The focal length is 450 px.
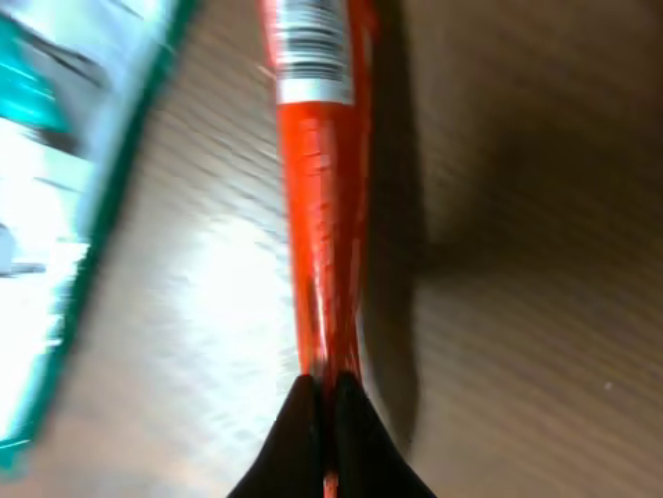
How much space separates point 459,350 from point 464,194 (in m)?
0.042

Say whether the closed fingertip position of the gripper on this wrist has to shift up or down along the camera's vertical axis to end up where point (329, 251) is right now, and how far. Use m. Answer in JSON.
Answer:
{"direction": "up", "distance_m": 0.034}

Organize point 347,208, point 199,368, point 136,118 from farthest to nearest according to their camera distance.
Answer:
point 199,368, point 136,118, point 347,208

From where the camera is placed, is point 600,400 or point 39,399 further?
point 39,399

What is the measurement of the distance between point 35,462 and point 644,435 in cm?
20.1

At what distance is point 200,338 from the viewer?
13.4 cm

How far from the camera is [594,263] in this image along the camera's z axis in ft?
0.360

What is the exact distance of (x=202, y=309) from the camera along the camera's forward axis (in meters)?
0.131

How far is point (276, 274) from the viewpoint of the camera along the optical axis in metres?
0.124

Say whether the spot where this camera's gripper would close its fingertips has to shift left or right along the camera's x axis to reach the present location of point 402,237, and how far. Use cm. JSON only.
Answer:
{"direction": "right", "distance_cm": 2.2}

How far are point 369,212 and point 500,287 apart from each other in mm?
38

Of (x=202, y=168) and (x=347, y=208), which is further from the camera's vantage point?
(x=202, y=168)

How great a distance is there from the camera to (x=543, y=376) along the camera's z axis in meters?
0.120

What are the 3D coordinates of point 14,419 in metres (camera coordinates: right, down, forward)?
(-0.105, 0.057, 0.144)

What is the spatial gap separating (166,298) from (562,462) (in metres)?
0.123

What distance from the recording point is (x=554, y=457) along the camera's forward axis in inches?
4.98

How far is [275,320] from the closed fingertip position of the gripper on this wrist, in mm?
39

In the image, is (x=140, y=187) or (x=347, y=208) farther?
(x=140, y=187)

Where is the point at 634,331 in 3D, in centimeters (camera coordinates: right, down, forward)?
(7.5, 2.0, 11.3)

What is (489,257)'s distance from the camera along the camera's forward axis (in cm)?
11.3

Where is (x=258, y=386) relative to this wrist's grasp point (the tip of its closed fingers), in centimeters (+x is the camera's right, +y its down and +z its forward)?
(-1.9, 0.8, 4.1)

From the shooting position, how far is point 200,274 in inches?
5.04

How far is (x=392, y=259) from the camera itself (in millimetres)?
117

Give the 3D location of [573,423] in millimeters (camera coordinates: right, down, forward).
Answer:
(65, 47, 123)

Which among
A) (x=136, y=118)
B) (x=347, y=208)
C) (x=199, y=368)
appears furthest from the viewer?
(x=199, y=368)

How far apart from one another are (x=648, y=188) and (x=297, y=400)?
91 millimetres

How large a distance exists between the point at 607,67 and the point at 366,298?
0.250 feet
